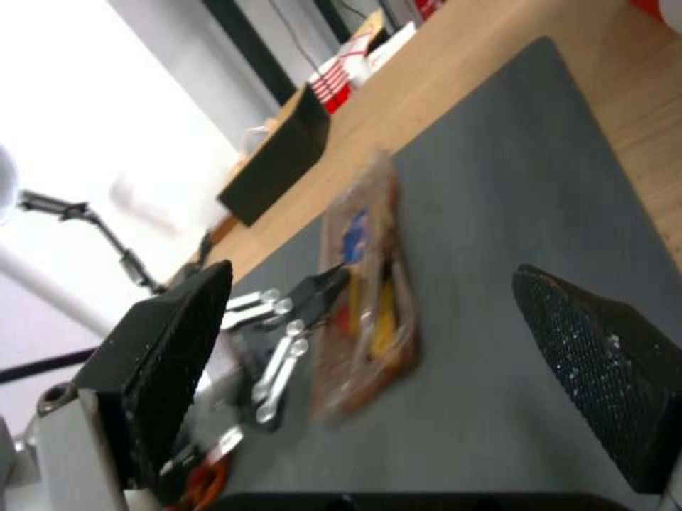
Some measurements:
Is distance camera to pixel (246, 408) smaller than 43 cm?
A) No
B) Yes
B) Yes
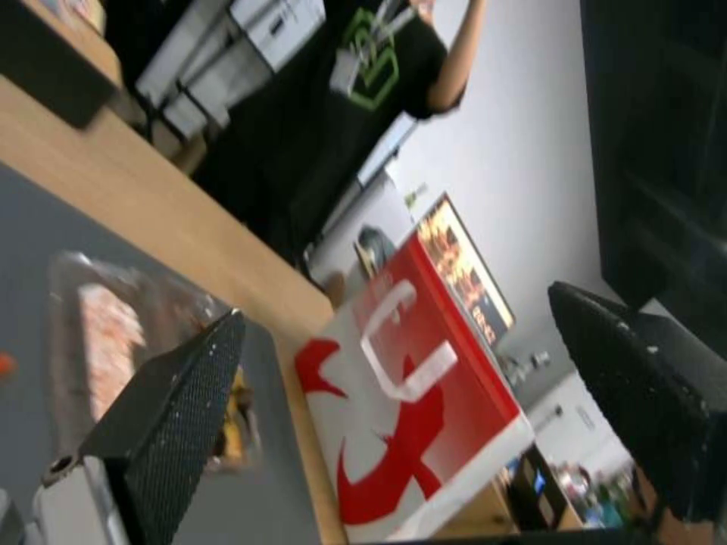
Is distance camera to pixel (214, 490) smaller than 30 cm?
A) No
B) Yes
A) No
